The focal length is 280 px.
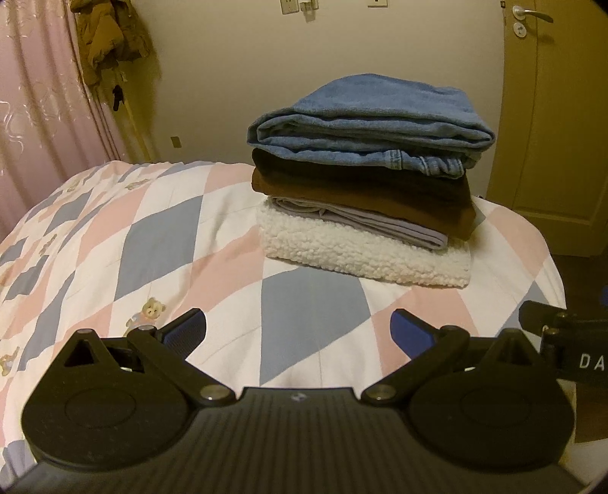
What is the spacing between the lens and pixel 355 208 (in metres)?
0.314

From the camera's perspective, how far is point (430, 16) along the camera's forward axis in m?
0.777

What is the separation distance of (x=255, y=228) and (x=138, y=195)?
0.833ft

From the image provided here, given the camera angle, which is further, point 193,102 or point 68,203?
point 193,102

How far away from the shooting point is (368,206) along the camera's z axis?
0.298 m

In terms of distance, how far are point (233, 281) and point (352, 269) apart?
0.498 feet

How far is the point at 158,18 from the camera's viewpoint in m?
1.137

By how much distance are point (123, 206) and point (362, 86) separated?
0.467 m

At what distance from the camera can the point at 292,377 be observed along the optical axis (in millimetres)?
248

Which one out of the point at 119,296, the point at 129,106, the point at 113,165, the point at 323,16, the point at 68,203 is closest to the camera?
the point at 119,296

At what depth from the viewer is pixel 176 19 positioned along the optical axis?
112.9cm

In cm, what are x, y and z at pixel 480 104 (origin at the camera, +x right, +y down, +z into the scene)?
(79.5, -60.1, 94.3)

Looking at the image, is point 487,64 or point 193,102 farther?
point 193,102

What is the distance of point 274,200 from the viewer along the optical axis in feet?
1.198

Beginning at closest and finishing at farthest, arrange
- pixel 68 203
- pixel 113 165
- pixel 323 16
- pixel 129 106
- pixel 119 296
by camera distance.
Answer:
1. pixel 119 296
2. pixel 68 203
3. pixel 113 165
4. pixel 323 16
5. pixel 129 106

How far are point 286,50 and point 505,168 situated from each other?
108.7 centimetres

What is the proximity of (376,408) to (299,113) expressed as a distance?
0.263 meters

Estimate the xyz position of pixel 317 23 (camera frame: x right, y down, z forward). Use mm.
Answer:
(85, -967, 979)

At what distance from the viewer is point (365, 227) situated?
32.6 cm

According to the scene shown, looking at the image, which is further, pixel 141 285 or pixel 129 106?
pixel 129 106

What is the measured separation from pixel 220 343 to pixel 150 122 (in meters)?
2.011

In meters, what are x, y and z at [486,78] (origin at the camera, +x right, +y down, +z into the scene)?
(0.794, -0.695, 0.852)

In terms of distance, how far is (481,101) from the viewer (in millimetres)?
931
